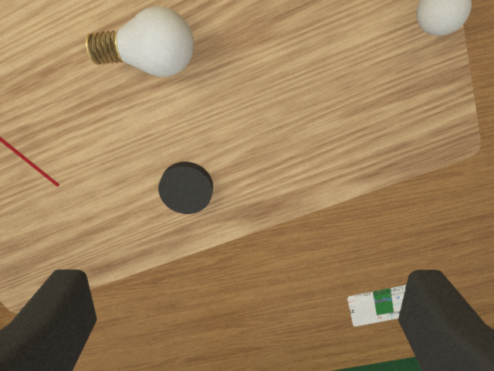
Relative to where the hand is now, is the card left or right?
Right.

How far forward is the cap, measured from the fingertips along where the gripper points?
26.5 cm.

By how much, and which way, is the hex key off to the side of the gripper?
Left: 22.6 cm.

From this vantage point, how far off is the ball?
29.2 cm.

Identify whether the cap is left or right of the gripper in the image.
Left.

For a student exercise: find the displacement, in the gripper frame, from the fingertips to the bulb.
Left: 7.7 cm, up: 4.8 cm, forward: 22.2 cm.

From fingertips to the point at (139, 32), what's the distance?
24.6 cm.

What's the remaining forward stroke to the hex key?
27.5 cm.

